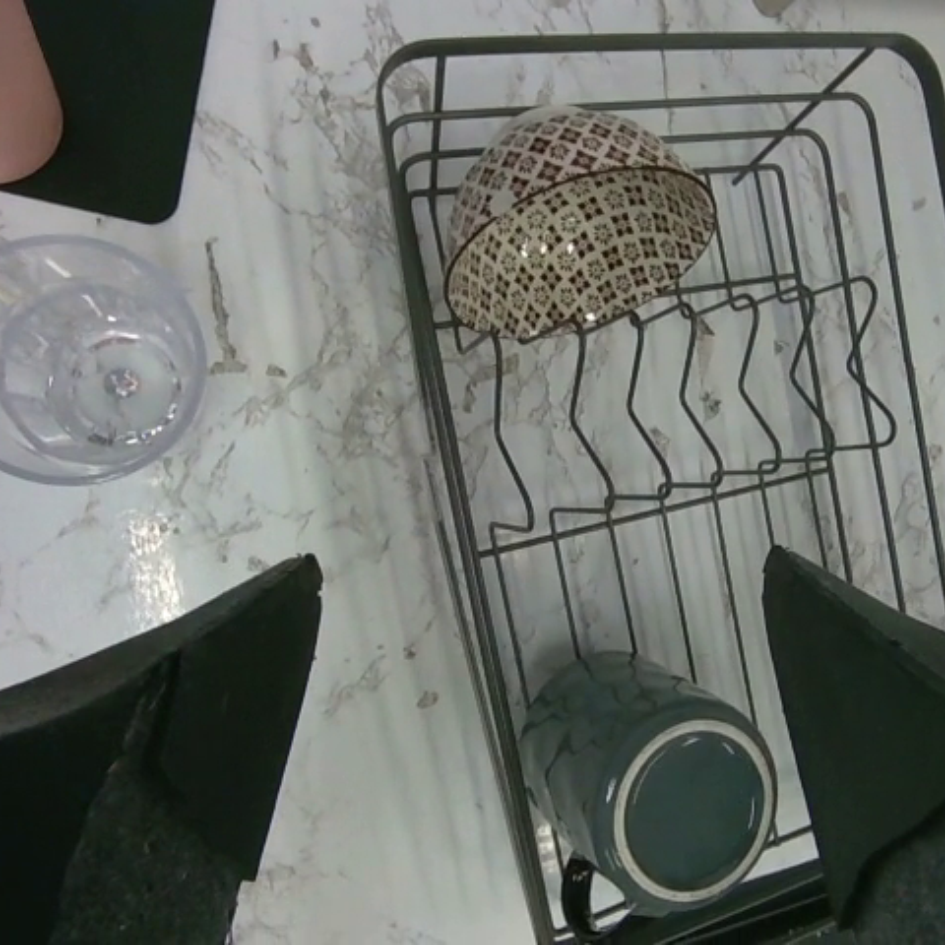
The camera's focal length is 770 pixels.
<question>Viewed in portrait after an anticlockwise quarter-turn, does the mug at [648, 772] lie toward the bottom or top?</question>
<answer>top</answer>
<question>Moving sideways at a steady speed, the mug would exit the picture quickest by heading which way, left or right?</question>
<answer>right</answer>
